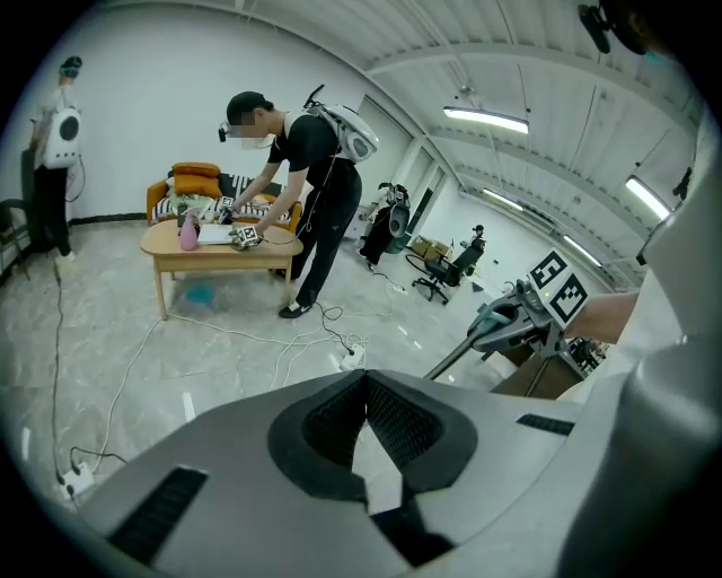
| point [429, 212] observed depth | 4.9 m |
| point [477, 147] distance from point [270, 194] | 4.0 m |
| additional distance point [509, 274] beyond point [394, 166] | 0.9 m |
| range to point [270, 194] | 2.0 m |
| true distance point [367, 178] to point [509, 274] | 4.7 m |
| nearer to lens (point [367, 178] / point [408, 297]) | point [408, 297] |
| depth reading for point [477, 147] | 2.5 m |
